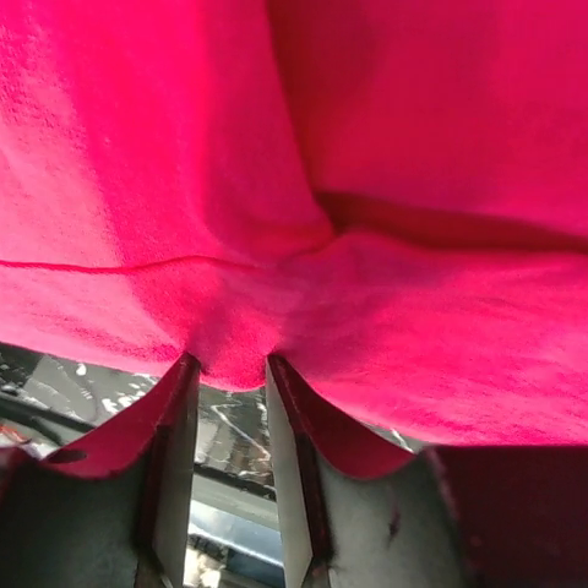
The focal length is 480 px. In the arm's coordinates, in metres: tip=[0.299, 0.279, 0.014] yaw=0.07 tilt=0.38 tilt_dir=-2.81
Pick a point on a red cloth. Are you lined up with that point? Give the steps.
Red cloth: at (368, 190)
Spot straight below the gripper: (231, 361)
Gap right in the image ~ 0.026 m
Gap up in the image ~ 0.081 m
Image right, in the arm's axes = (cos(yaw), sin(yaw)) = (cos(0.07), sin(0.07)) = (0.998, 0.070)
Image up, in the arm's axes = (-sin(yaw), cos(yaw)) = (-0.070, 0.998)
Move = gap right * image right + gap up * image up = 0.026 * (0.998, 0.070) + 0.081 * (-0.070, 0.998) = (0.020, 0.083) m
Goal = tip + move = (0.299, 0.279) + (0.020, 0.083) = (0.319, 0.362) m
Length of the move = sqrt(0.020**2 + 0.083**2) = 0.085 m
Lined up (within 0.02 m)? 0.085 >= 0.02, so no
